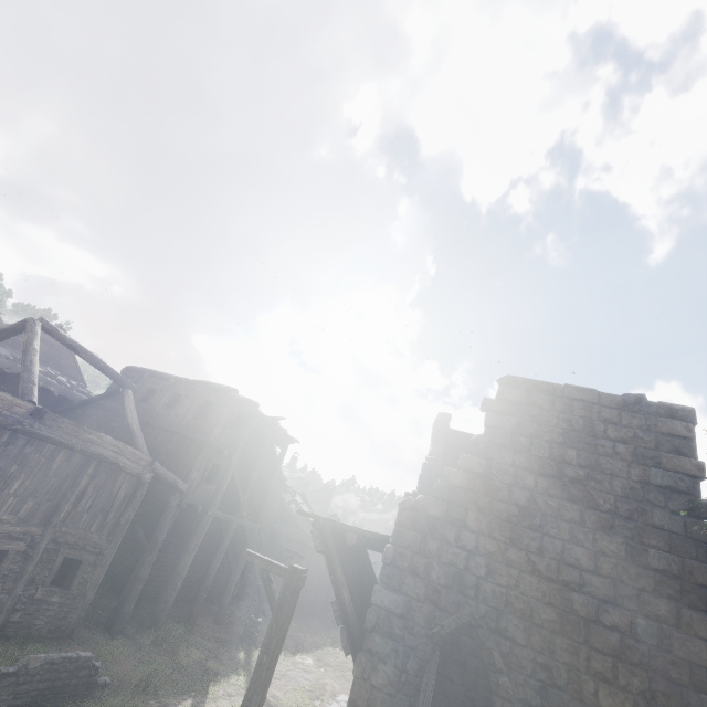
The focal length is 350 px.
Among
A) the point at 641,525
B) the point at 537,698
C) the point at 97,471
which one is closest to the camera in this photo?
the point at 537,698

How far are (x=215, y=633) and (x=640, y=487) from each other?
802 inches

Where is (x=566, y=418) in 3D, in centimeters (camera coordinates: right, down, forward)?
(526, 160, 874)

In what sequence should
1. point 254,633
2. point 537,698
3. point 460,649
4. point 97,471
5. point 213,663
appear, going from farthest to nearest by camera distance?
point 254,633 > point 213,663 > point 97,471 > point 460,649 > point 537,698

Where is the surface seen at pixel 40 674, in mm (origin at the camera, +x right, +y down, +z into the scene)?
(-7517, 7702, 8484)

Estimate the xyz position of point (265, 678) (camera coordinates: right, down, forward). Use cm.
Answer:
(-155, 574, 623)

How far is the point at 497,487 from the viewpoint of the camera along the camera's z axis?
8.28 metres

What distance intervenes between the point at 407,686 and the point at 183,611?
55.9 feet

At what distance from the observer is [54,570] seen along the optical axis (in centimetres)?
1140

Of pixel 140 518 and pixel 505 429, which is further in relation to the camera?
pixel 140 518

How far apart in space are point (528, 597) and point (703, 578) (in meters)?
3.19

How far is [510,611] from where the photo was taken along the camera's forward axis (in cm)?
709

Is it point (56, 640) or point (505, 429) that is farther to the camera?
point (56, 640)

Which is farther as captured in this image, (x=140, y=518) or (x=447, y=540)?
(x=140, y=518)

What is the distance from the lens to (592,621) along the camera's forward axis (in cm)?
672

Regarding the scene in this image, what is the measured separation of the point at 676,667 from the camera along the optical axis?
245 inches

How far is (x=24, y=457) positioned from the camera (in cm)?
1051

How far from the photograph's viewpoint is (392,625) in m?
7.38

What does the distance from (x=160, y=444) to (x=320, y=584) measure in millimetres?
20974

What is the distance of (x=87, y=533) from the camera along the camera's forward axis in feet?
40.0

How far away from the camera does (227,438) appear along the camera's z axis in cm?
1862

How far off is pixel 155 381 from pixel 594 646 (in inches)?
869

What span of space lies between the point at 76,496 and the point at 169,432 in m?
6.65
